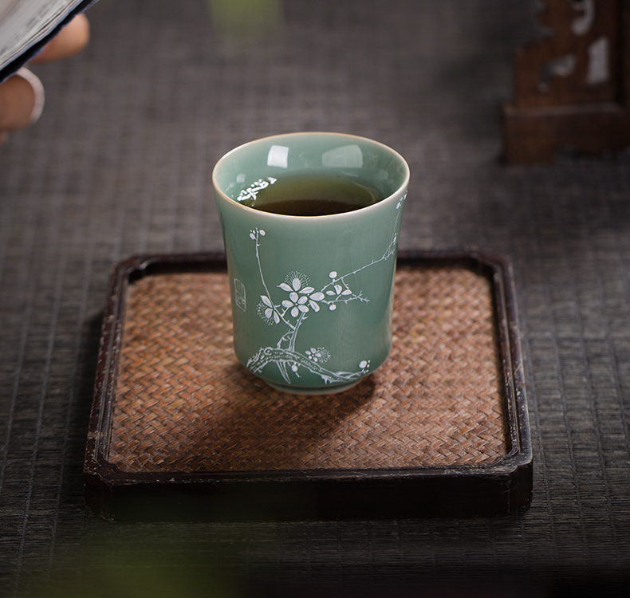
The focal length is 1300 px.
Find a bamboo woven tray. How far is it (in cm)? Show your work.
Location: (308, 441)
Opposite edges: (94, 409), (525, 399)
Size in the image = √((525 - 94)² + (409 - 399)²) = 431 px
Real size ≈ 16.0 cm
Depth = focal length × real size / size in the image = 1300 × 16.0 / 431 = 48.3 cm
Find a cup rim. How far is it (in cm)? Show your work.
Location: (319, 217)
Opposite edges: (212, 179), (408, 174)
Size in the image = √((408 - 212)² + (179 - 174)²) = 196 px
Real size ≈ 6.9 cm
Depth = focal length × real size / size in the image = 1300 × 6.9 / 196 = 45.8 cm
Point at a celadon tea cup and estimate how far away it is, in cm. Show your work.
Location: (310, 259)
Opposite edges: (310, 132), (313, 393)
Size in the image = √((313 - 310)² + (393 - 132)²) = 261 px
Real size ≈ 9.5 cm
Depth = focal length × real size / size in the image = 1300 × 9.5 / 261 = 47.3 cm
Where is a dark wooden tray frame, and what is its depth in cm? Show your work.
Location: (310, 484)
Opposite edges: (87, 442), (527, 433)
Size in the image = √((527 - 87)² + (442 - 433)²) = 440 px
Real size ≈ 15.6 cm
Depth = focal length × real size / size in the image = 1300 × 15.6 / 440 = 46.1 cm
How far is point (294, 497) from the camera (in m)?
0.458
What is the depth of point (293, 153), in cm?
48.7
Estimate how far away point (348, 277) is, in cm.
46.1
